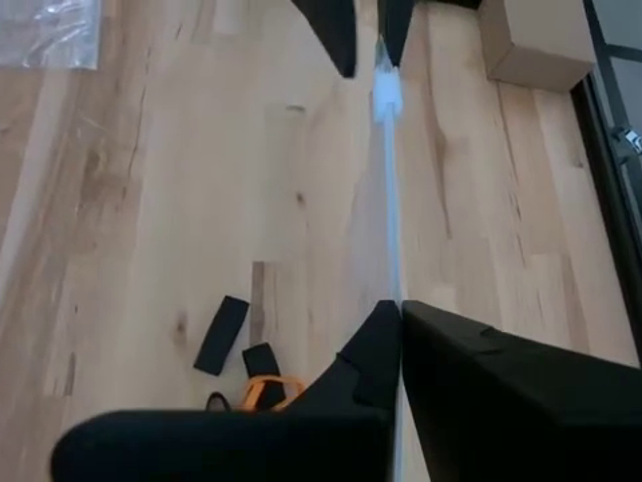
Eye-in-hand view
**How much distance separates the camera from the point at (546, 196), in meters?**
Looks like 0.431 meters.

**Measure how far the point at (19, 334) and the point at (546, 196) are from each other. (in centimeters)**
Roughly 46.8 centimeters in a straight line.

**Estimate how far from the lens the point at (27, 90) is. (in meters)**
Around 0.374 meters.

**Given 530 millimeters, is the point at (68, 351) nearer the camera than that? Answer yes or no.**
Yes.

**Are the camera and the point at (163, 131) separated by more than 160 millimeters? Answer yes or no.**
Yes.

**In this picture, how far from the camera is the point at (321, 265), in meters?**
It's 0.364 meters away.

